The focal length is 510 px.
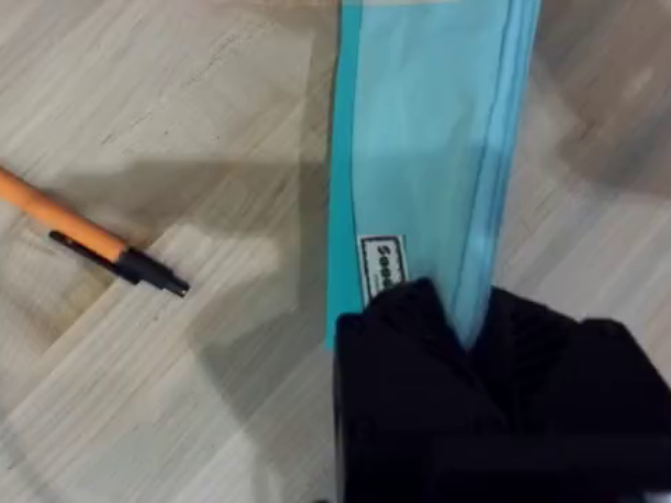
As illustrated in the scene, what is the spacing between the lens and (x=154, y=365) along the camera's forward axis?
0.238 meters

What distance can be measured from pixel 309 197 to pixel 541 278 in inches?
5.28

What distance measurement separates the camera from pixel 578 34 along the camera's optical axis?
10.97 inches

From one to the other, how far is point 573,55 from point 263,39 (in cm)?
16.7

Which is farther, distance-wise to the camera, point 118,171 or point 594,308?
point 594,308

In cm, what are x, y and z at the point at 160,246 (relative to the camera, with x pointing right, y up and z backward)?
(-8.2, 0.2, -23.8)

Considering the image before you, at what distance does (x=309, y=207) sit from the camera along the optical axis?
25.1 centimetres

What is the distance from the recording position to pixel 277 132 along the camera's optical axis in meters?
0.247

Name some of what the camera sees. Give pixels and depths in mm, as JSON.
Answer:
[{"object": "orange pen", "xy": [24, 203], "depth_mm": 219}]

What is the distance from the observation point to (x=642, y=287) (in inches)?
11.45

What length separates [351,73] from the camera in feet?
0.776

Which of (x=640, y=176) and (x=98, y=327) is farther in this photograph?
(x=640, y=176)

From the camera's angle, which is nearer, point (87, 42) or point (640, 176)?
point (87, 42)

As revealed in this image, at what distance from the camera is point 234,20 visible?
9.52 inches

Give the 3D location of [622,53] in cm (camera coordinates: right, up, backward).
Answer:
(15.9, 10.9, -28.4)

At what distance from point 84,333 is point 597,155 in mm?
279

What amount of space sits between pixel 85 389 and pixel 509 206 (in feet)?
0.753

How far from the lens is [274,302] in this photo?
0.249 meters
